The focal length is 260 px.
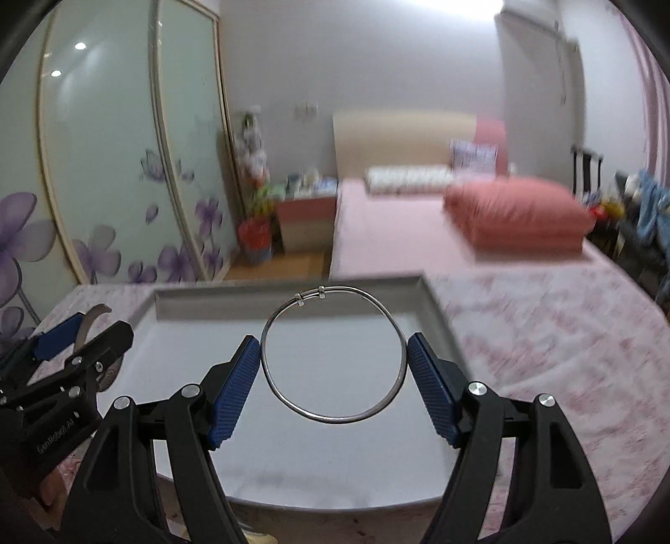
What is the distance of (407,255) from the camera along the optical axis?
3.224 feet

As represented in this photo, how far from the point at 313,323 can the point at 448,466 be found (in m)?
0.180

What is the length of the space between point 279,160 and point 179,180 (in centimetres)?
91.4

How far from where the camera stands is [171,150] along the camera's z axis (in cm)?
115.3

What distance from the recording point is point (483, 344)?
0.202 metres

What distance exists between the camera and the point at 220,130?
5.610 ft

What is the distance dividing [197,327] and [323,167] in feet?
6.421

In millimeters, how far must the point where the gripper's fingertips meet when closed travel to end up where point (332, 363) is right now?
88

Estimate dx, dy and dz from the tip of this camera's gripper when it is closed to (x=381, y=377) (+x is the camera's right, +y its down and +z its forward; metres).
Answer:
(0.036, 0.047, 0.061)

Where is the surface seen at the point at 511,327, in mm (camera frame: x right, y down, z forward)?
(179, 56, 213)

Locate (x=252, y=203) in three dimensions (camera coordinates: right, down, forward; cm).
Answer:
(-66.1, -55.1, 196.5)

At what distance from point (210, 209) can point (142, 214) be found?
0.656 m

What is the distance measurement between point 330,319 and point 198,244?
5.066ft

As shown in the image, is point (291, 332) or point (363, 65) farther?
point (363, 65)

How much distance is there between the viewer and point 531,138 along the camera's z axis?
5.346 ft

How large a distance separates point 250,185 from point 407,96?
4.784 ft

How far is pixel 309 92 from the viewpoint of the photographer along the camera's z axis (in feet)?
5.483

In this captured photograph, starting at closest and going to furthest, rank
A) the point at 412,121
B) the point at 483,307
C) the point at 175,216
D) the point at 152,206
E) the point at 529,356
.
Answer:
1. the point at 529,356
2. the point at 483,307
3. the point at 152,206
4. the point at 175,216
5. the point at 412,121

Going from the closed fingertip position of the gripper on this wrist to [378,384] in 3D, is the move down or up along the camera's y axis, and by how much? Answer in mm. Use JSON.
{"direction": "down", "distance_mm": 51}

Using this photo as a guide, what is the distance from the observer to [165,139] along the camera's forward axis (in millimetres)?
1080

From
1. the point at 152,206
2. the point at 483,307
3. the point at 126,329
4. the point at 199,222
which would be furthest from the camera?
the point at 199,222

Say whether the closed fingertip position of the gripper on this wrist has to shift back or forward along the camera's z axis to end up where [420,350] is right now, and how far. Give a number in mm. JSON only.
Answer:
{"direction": "back", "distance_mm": 31}

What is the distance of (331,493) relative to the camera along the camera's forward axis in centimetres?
11.4

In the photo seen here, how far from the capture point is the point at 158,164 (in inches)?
43.30

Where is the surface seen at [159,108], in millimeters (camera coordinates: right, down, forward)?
(-982, -915, 976)

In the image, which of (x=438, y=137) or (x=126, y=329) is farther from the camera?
(x=438, y=137)

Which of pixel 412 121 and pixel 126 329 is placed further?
pixel 412 121
